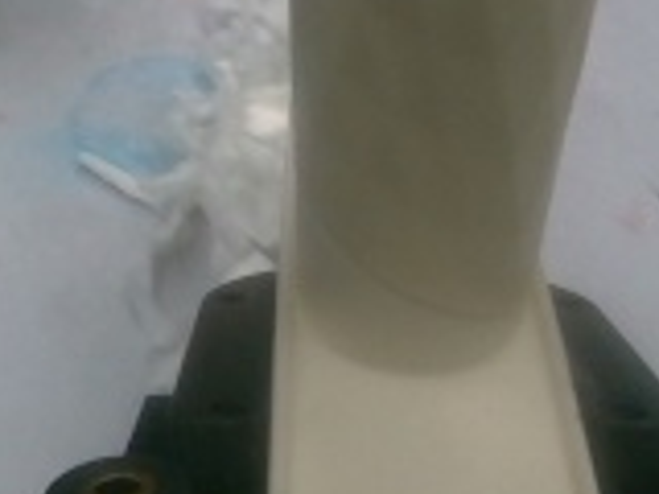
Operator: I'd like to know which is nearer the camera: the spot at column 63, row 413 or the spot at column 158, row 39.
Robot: The spot at column 63, row 413
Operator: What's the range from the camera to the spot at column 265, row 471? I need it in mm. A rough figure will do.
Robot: 78 millimetres
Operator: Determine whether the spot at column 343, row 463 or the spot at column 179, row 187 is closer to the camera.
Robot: The spot at column 343, row 463
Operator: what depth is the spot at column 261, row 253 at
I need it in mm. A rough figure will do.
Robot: 207 millimetres
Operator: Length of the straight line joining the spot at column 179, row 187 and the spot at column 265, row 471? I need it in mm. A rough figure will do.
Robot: 149 millimetres
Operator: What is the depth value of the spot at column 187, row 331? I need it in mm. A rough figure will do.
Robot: 194 millimetres
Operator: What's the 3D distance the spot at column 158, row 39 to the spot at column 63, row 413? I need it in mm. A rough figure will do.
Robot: 119 millimetres
